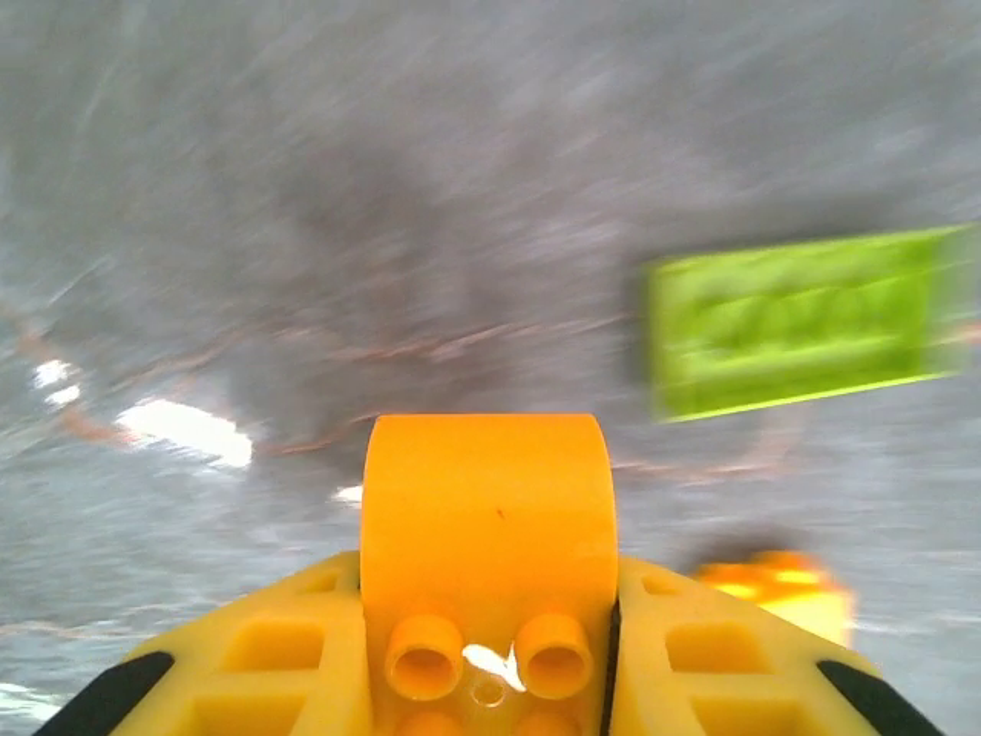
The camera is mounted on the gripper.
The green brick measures 3.3 cm across.
